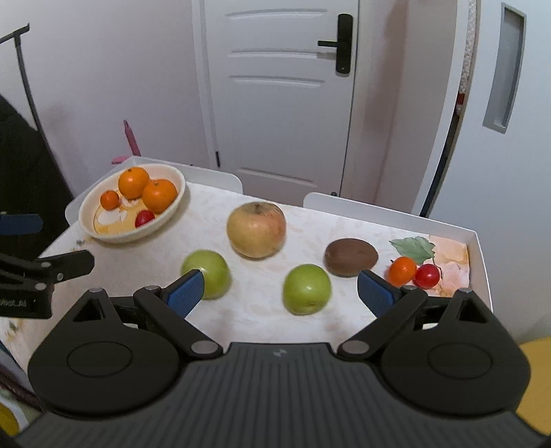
Question: Claim one: the red cherry tomato near column 145, row 218 sits left of the yellow apple. Claim two: the red cherry tomato near column 145, row 218 sits right of the yellow apple. Which claim is false, the second claim or the first claim?
Answer: The second claim.

Question: Would a person facing the camera need to reach to their right to get the cream bowl near column 172, row 210?
Answer: Yes.

Question: Is a rightward move in the image the correct choice for getting from the kiwi to the red cherry tomato near column 145, row 218?
Answer: No.

Question: If this photo were rotated 180 degrees, which side would the cream bowl near column 172, row 210 be on, right or left?
Answer: Right.

